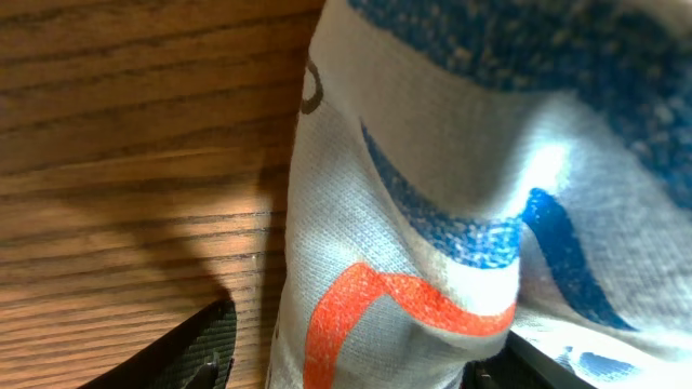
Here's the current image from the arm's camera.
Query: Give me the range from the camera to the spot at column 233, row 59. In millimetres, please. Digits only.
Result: 63
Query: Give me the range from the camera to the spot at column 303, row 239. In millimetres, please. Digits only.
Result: 67
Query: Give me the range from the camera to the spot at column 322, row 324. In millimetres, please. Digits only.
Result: 71
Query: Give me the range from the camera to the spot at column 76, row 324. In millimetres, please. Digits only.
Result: 89
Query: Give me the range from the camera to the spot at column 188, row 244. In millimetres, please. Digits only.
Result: 82
